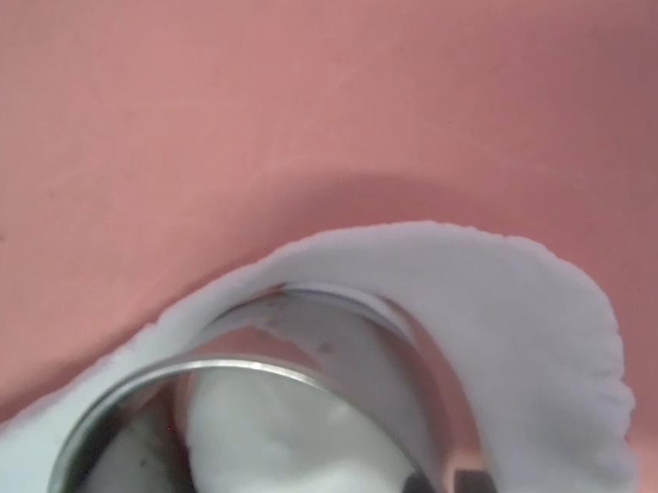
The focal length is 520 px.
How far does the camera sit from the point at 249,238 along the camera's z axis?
0.123 meters

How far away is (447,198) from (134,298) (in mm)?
77

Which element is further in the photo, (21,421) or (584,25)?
(21,421)

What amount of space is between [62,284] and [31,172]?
2.6cm

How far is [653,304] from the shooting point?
0.351 feet

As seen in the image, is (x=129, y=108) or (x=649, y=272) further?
(x=129, y=108)

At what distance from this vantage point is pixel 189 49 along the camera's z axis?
12.1 cm

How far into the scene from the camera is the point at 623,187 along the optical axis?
10.4 centimetres

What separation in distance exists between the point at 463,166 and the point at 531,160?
15 mm

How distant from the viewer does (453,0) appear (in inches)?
4.16

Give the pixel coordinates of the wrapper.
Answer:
(286, 462)

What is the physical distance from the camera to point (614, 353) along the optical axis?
11.0 centimetres

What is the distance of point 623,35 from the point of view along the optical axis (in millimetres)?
99

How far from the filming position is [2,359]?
145 millimetres

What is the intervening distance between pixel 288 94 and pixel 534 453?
0.094m

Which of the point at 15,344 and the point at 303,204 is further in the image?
the point at 15,344

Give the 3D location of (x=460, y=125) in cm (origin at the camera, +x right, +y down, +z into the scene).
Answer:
(3.0, -2.5, 11.0)

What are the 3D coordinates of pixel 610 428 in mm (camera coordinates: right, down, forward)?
(64, 38, 111)
